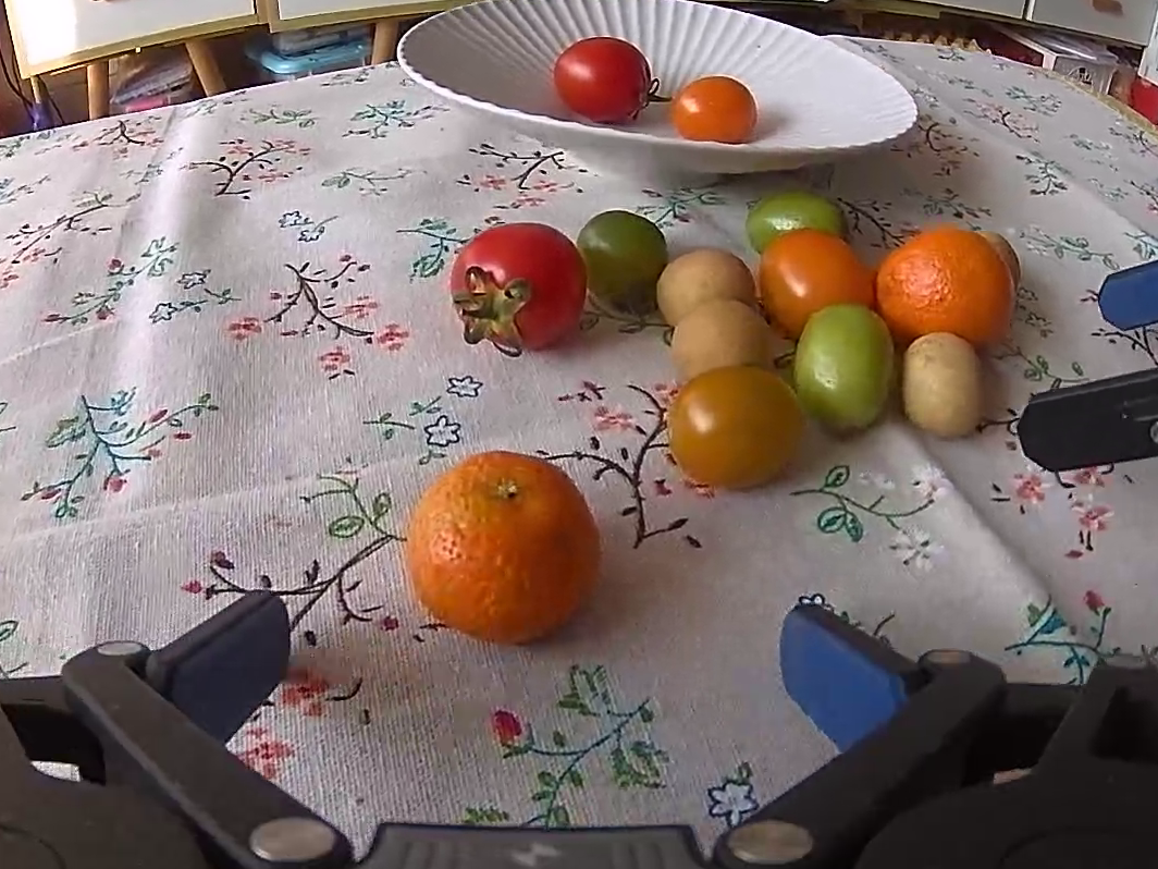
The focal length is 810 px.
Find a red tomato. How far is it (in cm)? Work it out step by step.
Position in the image: (518, 280)
Endpoints: (454, 303), (586, 271)
Size in pixels = √((586 − 454)² + (303 − 271)²) = 136 px
True size ≈ 3.7 cm
Depth = focal length × true size ÷ size in pixels = 810 × 3.7 ÷ 136 = 22.0 cm
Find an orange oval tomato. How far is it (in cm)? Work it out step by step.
Position in the image: (736, 423)
Endpoints: (736, 366), (736, 488)
Size in pixels = 488 − 366 = 122 px
True size ≈ 2.7 cm
Depth = focal length × true size ÷ size in pixels = 810 × 2.7 ÷ 122 = 17.9 cm
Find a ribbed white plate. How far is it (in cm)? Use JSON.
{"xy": [489, 53], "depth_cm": 33.0}
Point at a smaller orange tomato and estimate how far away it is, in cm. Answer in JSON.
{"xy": [712, 108], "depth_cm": 29.7}
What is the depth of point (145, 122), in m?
0.37
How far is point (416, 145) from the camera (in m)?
0.32
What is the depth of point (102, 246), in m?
0.27
